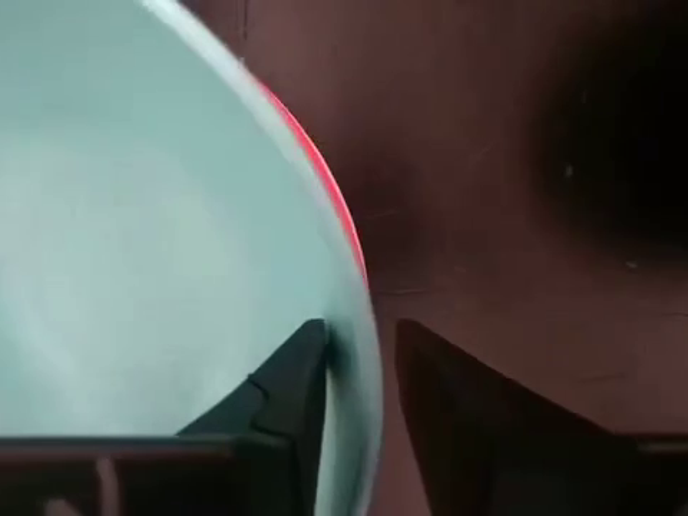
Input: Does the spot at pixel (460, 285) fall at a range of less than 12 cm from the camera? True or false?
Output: false
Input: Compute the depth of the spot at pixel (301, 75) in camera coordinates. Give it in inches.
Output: 6.4 in
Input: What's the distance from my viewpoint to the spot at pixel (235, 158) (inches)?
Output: 4.5 in
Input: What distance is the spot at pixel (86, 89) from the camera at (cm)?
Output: 11.5 cm
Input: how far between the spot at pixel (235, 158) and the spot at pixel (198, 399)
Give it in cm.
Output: 7.3 cm
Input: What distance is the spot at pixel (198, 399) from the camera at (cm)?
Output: 13.7 cm
